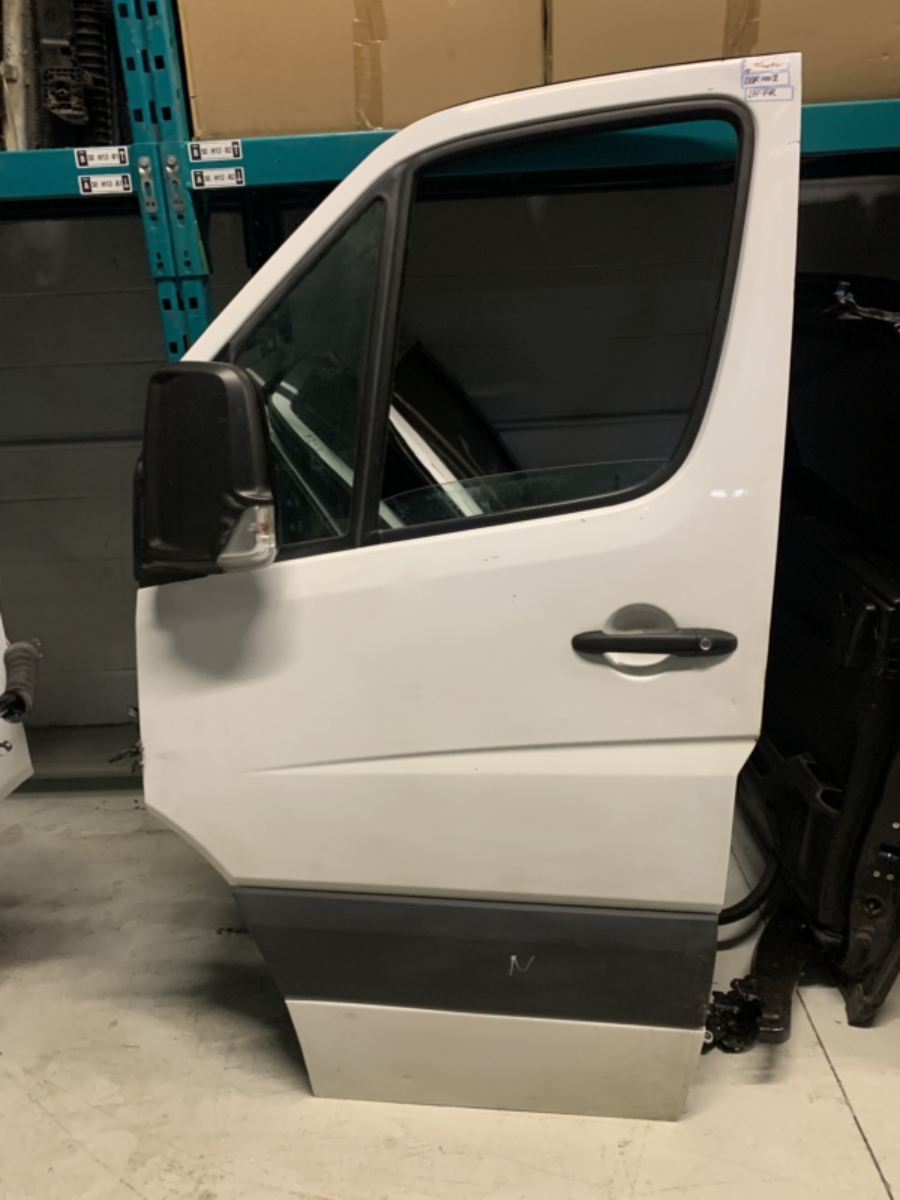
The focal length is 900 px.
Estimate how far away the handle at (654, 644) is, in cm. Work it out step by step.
Opposite edges: (572, 642), (738, 642)
Physical span ≈ 24.2 cm
Apparent span = 738 − 572 = 166 px
Distance = focal length × physical span ÷ apparent span = 900 × 24.2 ÷ 166 = 131.2 cm
